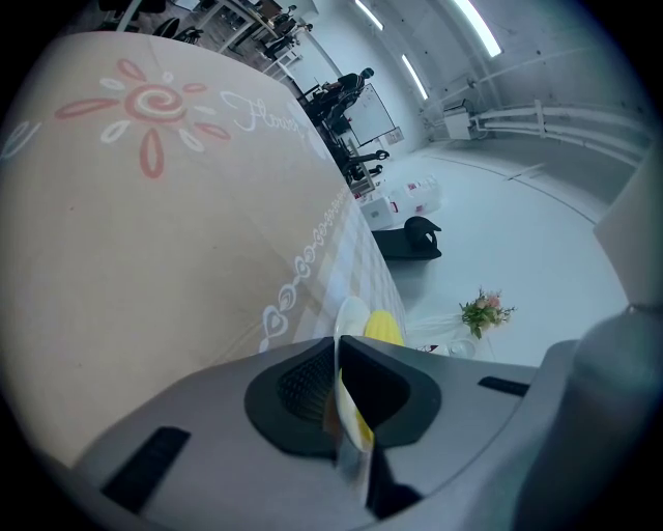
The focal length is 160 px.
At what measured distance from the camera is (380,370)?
0.214 feet

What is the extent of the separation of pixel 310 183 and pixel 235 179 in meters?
0.110

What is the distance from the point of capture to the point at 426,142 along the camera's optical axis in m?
2.271

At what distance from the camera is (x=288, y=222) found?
0.410ft

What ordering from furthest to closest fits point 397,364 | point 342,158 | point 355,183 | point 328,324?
point 355,183, point 342,158, point 328,324, point 397,364

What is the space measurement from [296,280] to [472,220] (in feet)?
3.652

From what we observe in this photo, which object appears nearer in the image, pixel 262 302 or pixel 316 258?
pixel 262 302

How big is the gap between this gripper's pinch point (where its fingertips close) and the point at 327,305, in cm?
3.1

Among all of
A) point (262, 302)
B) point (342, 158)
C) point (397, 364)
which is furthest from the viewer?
point (342, 158)

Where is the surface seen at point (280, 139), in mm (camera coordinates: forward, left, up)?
(149, 58, 133)

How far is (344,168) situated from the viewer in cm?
163.3

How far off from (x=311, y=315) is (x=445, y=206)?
127.1 cm

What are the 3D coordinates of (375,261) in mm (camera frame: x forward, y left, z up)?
(348, -100, -12)

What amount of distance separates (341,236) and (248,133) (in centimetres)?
16.1

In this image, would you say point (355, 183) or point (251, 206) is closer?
point (251, 206)

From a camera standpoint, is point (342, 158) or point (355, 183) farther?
point (355, 183)

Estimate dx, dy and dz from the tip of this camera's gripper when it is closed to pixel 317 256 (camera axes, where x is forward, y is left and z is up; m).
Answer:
(0.038, 0.021, 0.053)

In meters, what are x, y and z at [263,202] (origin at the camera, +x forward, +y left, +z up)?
(0.106, 0.049, 0.039)

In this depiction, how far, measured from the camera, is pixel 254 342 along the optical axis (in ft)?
0.236

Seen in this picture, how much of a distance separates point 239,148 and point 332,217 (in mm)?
136

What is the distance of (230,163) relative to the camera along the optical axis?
8.5 centimetres

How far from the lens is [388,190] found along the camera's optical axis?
1090 millimetres

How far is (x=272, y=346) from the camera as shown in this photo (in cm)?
8.1

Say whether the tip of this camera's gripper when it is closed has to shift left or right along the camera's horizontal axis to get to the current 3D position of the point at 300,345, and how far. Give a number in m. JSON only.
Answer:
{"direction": "left", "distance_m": 0.027}

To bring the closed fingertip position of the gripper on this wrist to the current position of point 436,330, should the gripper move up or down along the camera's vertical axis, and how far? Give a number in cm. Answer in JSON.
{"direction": "down", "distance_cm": 19.4}

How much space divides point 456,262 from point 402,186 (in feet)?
2.230

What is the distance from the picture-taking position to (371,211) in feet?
3.624
